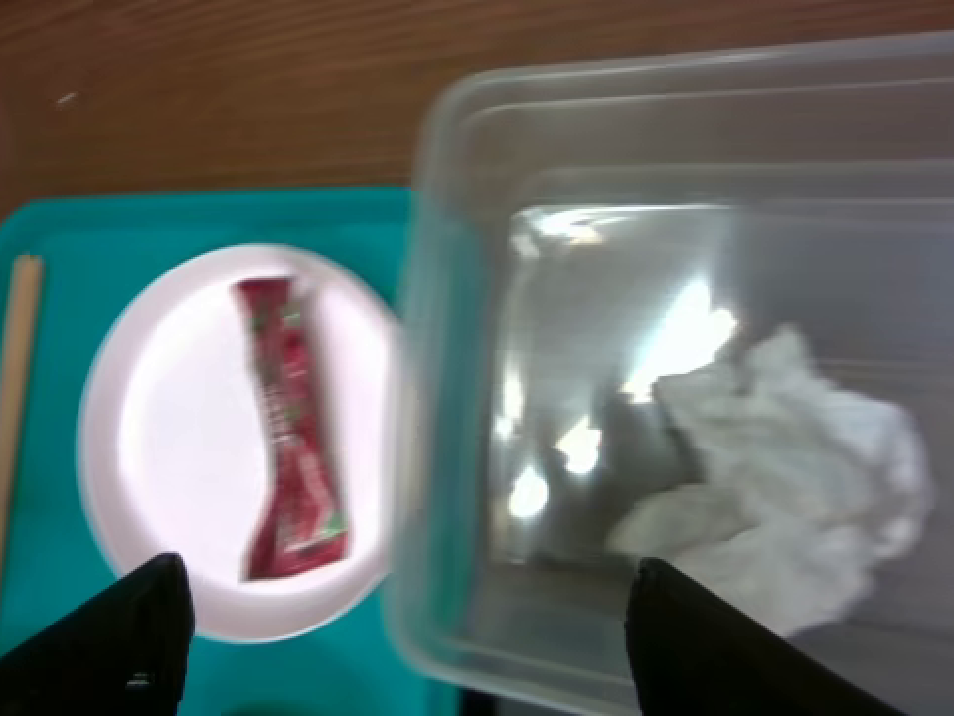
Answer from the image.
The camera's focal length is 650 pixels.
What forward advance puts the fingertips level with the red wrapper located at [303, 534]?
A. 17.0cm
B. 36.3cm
A
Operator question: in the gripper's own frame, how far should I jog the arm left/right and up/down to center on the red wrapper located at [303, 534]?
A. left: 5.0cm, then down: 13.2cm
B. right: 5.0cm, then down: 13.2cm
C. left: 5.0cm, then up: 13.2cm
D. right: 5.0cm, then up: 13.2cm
A
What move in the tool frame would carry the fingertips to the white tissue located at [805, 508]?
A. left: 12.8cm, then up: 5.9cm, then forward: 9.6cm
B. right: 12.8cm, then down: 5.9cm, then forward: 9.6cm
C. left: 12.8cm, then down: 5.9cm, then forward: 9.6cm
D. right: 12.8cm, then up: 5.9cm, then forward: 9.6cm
B
